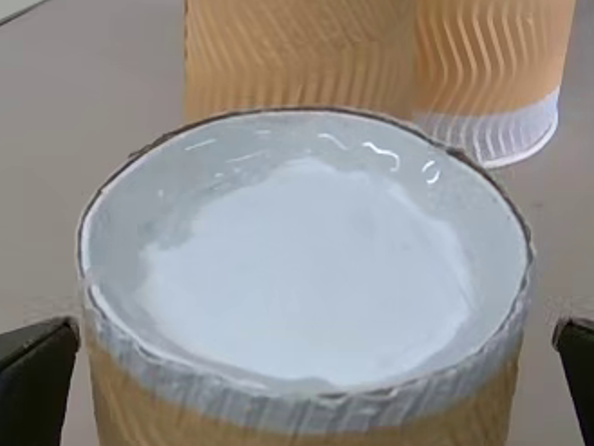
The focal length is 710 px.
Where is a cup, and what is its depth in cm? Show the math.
Location: (309, 277)
Edges: (100, 435), (511, 396)
Size in pixels = √((511 - 100)² + (435 - 396)²) = 413 px
Actual size ≈ 4.9 cm
Depth = focal length × actual size / size in pixels = 710 × 4.9 / 413 = 8.4 cm
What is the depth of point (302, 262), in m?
0.086
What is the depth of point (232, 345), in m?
0.074
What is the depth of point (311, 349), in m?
0.074
